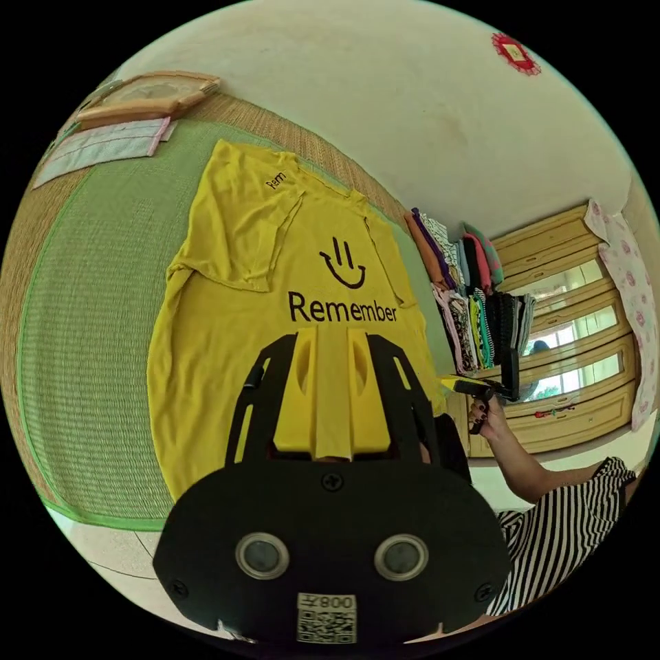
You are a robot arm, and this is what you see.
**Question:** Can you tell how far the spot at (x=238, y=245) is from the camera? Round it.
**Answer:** Maybe 27 cm.

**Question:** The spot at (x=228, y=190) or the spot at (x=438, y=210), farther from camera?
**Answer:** Farther: the spot at (x=438, y=210)

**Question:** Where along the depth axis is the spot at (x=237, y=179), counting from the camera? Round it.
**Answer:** Roughly 28 cm.

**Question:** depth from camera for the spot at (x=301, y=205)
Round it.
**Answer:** Estimated at 40 cm.

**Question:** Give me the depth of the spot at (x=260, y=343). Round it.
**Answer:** Roughly 27 cm from the viewpoint.

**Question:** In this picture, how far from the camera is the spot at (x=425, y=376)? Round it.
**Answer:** Around 58 cm.

